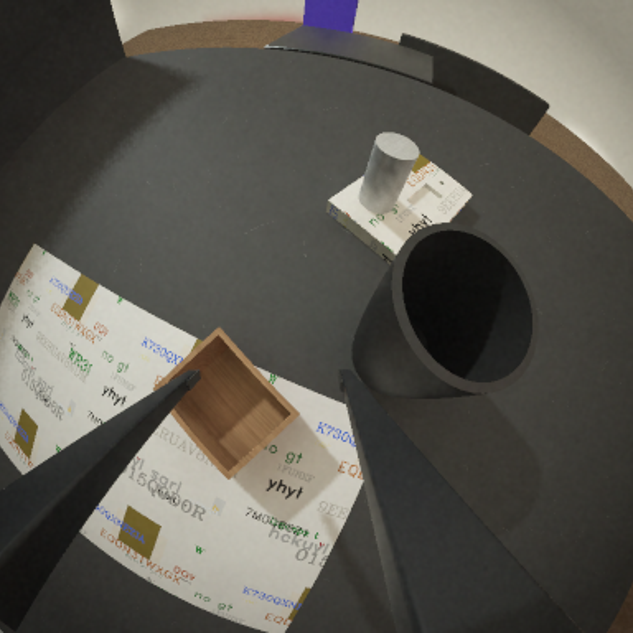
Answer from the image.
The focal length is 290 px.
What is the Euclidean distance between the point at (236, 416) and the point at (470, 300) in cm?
17.6
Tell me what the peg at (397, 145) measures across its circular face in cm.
3.5
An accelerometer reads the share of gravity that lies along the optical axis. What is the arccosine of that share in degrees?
19
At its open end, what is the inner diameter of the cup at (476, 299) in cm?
7.3
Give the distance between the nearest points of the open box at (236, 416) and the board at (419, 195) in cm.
14.2
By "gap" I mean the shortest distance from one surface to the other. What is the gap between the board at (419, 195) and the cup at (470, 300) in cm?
3.5
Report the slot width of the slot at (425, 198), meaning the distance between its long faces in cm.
2.2
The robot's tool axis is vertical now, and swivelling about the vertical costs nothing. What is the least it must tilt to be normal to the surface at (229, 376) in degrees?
0
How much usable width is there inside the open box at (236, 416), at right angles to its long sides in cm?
5.3
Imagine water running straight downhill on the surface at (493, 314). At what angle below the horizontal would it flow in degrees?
88
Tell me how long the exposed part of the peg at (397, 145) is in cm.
6.6
